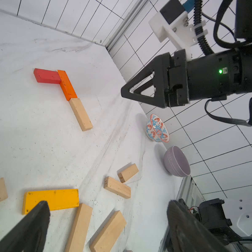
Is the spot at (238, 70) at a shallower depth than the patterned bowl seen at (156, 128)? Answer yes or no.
Yes.
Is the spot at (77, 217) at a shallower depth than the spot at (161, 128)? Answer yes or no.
Yes.
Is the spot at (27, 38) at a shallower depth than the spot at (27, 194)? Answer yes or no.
No.
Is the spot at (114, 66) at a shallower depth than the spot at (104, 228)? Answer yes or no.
No.
